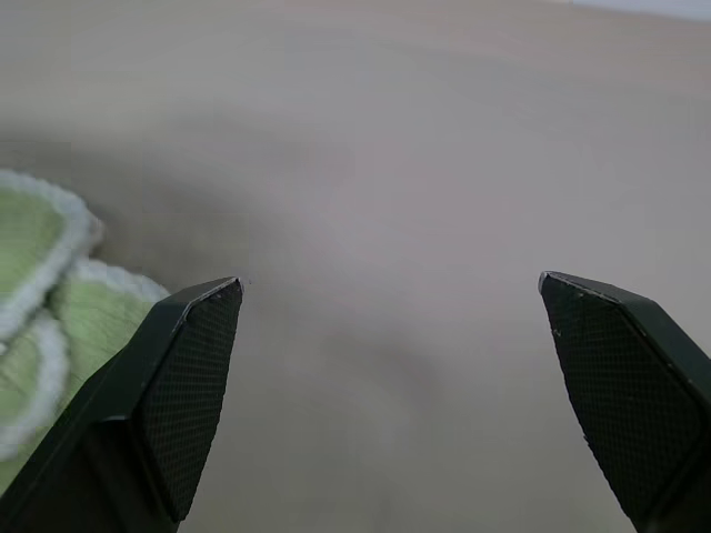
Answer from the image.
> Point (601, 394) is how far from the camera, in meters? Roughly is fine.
about 0.08 m
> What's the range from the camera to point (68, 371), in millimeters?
about 159 mm
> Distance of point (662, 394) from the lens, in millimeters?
about 63 mm
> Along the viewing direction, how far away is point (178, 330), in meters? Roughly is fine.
about 0.07 m
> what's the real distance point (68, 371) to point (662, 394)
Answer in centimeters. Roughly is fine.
about 18 cm
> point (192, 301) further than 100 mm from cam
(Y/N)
N
